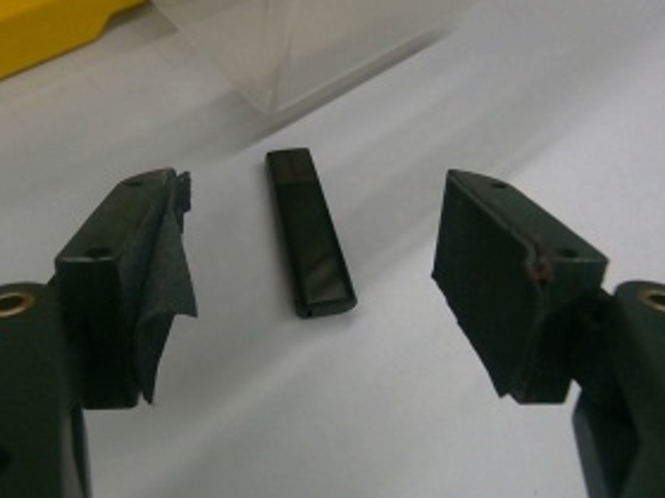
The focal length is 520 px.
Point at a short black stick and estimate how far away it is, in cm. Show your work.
Location: (313, 249)
Edges: (282, 238), (333, 225)
Size in pixels = √((333 − 282)² + (238 − 225)²) = 53 px
Real size ≈ 1.6 cm
Depth = focal length × real size ÷ size in pixels = 520 × 1.6 ÷ 53 = 15.7 cm
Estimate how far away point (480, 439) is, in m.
0.141
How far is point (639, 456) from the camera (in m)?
0.060
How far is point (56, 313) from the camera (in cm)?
7.2
